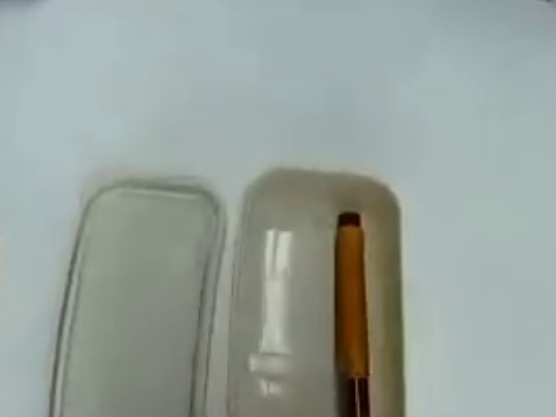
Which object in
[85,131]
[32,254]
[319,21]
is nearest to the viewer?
[32,254]

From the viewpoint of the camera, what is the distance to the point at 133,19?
21.5 centimetres

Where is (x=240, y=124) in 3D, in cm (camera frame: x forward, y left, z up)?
(18.4, 1.6, 3.6)

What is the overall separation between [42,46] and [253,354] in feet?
0.651

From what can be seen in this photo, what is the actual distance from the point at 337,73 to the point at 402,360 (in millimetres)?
135

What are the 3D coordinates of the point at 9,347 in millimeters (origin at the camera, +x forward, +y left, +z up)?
(134, 101, -44)

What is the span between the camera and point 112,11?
0.219 meters

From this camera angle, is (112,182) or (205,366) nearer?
(205,366)

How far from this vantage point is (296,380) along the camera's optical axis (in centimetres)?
13.5

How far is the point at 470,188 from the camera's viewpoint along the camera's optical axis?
180 millimetres

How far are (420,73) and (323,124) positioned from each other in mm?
67

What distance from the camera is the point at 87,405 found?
0.127 meters

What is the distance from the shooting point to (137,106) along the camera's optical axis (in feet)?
0.610

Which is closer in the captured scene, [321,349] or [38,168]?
[321,349]

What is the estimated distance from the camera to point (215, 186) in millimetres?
168

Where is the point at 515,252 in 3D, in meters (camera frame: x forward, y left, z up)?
(0.167, -0.101, -0.016)

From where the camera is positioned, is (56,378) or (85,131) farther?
(85,131)

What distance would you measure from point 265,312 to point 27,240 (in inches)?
3.91

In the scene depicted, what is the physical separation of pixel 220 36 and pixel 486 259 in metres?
0.165

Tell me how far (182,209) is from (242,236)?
2.5 cm

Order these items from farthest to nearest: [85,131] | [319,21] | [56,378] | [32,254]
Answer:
1. [319,21]
2. [85,131]
3. [32,254]
4. [56,378]

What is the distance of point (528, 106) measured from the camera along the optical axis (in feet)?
0.697

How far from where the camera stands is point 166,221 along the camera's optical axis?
159mm
